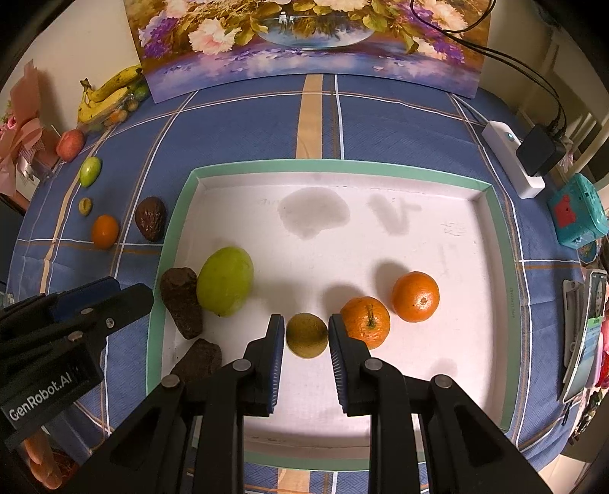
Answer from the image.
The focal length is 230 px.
the point at 324,435 depth estimate (cm)	13.5
the point at 364,89 behind the point at 370,330 (depth) (cm)	11.7
camera range gap the point at 260,133 over the point at 357,257 (cm)	4.8
the point at 343,423 depth estimate (cm)	13.7
distance camera to the point at 265,246 (cm)	18.4
dist the point at 265,246 to the point at 260,133 (cm)	13.6
distance from the point at 343,423 to the point at 364,89 (cm)	37.6
